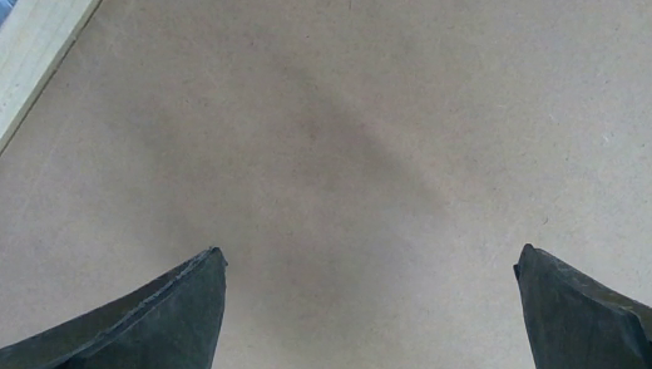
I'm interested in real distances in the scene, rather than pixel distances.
The vector from the spot at (538, 293) to the spot at (63, 116) has a length of 14.4 cm.
Relative to the camera, the spot at (29, 193) sits at a depth of 17.7 cm.
Of the two, the spot at (63, 116) and the spot at (538, 293), the farther is the spot at (63, 116).
The distance separating the spot at (324, 97) and the spot at (294, 255) is roughly 5.4 cm.
The distance between the lens and the spot at (324, 97) is 17.0 cm.
The spot at (233, 271) and the spot at (29, 193) sit about 6.7 cm from each other.
The range from the camera to the spot at (233, 271) is 18.7 cm.
